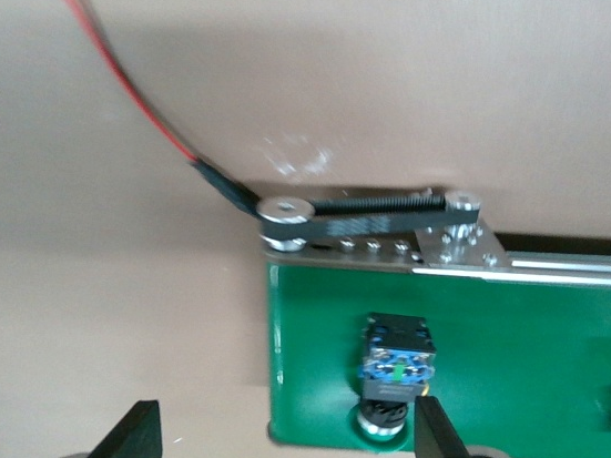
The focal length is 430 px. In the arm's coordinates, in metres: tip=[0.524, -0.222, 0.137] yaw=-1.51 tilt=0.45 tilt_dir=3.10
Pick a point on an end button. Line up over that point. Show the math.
End button: at (396, 363)
Spot straight below the gripper: (304, 284)
Offset right in the image ≈ 0.050 m
Offset up in the image ≈ -0.036 m
Image right, in the arm's axes = (cos(yaw), sin(yaw)) = (cos(-1.51), sin(-1.51)) = (0.061, -0.998)
Image up, in the arm's axes = (-sin(yaw), cos(yaw)) = (0.998, 0.061)
Move = offset right × image right + offset up × image up = 0.050 × (0.061, -0.998) + (-0.036) × (0.998, 0.061) = (-0.033, -0.052) m
Goal = tip + move = (0.524, -0.222) + (-0.033, -0.052) = (0.491, -0.274) m
Distance to move = √((-0.033)² + (-0.052)²) = 0.062 m
Already lined up (within 0.02 m)? 0.062 ≥ 0.02, so no
